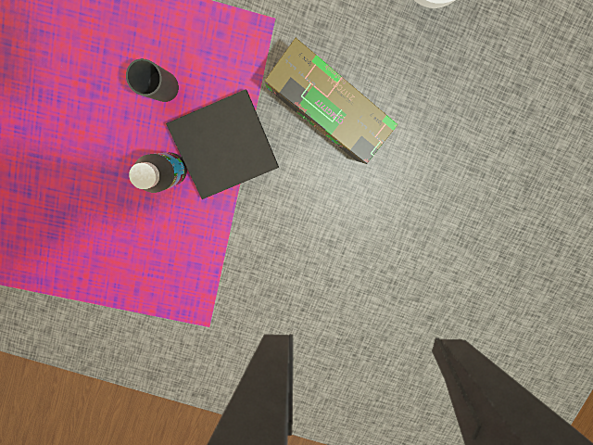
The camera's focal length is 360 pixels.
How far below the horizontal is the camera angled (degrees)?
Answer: 77
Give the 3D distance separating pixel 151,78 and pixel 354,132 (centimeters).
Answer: 28.0
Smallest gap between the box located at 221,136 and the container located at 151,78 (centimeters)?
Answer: 2.8
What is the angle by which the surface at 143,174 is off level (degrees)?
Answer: 0
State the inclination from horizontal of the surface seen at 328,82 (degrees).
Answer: 0
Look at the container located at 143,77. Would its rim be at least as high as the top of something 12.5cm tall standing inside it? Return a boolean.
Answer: False
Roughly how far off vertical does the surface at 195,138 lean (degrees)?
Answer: 90
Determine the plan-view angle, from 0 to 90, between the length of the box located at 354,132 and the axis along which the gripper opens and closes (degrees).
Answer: 36
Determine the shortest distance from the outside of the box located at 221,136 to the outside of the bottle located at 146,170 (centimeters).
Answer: 0.5
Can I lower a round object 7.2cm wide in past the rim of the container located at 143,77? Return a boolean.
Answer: False
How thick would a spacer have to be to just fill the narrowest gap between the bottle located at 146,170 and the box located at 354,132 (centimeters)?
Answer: 15.3
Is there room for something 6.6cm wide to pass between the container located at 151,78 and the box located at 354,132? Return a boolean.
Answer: True
